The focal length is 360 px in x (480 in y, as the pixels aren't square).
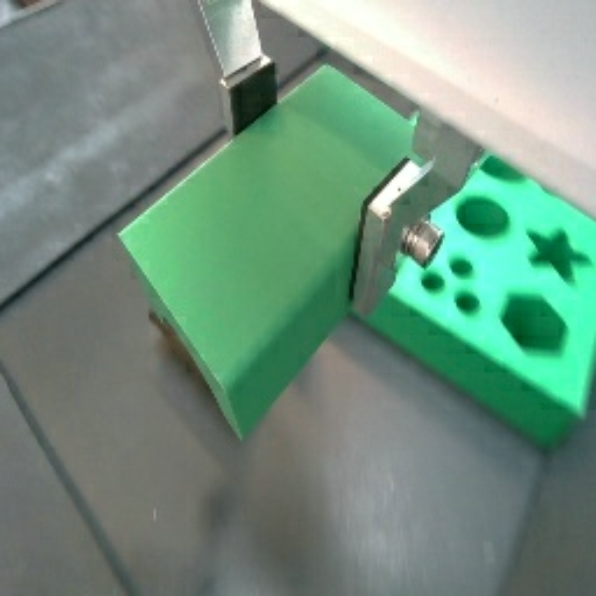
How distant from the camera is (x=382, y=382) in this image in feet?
1.10

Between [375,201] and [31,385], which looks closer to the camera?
[375,201]

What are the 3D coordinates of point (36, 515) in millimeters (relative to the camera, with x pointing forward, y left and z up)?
(267, 189, -121)

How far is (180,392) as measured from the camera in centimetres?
34.3

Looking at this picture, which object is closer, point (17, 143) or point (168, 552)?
point (168, 552)

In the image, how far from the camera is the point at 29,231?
42.1cm

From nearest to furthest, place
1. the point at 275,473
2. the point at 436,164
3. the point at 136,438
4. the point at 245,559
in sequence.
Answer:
the point at 436,164 → the point at 245,559 → the point at 275,473 → the point at 136,438

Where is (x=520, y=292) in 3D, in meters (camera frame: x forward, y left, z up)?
(0.315, -0.201, 0.004)

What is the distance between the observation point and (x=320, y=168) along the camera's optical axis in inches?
5.15

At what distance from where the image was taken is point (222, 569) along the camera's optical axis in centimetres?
26.7

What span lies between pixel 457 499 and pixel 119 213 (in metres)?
0.45

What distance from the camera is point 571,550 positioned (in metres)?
0.23

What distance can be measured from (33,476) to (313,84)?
31.0 centimetres

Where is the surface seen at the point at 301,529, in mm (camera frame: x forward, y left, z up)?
(278, -8, -134)

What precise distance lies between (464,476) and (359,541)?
9.5 cm

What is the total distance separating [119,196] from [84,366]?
7.40 inches

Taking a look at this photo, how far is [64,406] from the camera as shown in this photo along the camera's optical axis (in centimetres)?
34.1

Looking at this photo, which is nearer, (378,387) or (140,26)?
(378,387)

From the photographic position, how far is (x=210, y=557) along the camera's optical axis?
272 mm

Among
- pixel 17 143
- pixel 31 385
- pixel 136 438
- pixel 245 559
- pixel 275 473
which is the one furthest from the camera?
pixel 17 143

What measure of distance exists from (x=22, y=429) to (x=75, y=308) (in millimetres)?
114

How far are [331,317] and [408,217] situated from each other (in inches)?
1.50

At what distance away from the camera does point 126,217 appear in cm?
47.5
